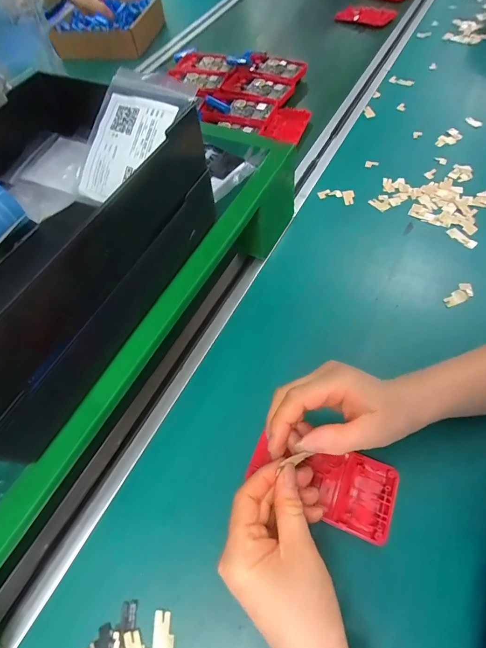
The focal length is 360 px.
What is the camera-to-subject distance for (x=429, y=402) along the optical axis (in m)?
0.276

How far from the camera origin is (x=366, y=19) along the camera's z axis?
75.4 cm

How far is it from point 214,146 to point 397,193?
26.1 cm

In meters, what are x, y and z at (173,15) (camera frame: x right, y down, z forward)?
(-0.287, -1.279, 1.448)

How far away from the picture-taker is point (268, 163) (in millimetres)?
385

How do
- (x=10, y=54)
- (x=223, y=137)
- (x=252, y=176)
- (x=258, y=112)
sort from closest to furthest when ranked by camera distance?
(x=10, y=54) < (x=252, y=176) < (x=223, y=137) < (x=258, y=112)

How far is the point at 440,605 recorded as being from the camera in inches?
11.49

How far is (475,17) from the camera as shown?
2.308 feet

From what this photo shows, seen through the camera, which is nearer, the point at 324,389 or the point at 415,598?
the point at 324,389

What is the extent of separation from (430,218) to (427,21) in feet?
1.779

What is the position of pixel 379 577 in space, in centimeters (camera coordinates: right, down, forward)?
(11.5, 21.4, 30.6)

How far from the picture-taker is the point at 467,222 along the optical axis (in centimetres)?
44.8

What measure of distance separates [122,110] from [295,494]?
0.303 meters

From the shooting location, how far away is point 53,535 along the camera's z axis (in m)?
0.321

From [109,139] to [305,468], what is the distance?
0.937 ft

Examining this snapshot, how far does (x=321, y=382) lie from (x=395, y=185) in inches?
14.52

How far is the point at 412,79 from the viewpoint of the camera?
618mm

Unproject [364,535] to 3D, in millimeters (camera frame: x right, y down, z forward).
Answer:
(98, 171, 293)

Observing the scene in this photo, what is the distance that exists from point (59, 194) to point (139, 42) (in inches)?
26.73

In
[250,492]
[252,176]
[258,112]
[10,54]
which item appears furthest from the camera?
[258,112]

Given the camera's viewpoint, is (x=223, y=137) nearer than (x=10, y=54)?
No

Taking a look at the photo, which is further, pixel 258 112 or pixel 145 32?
pixel 145 32

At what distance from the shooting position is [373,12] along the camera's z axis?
0.745m
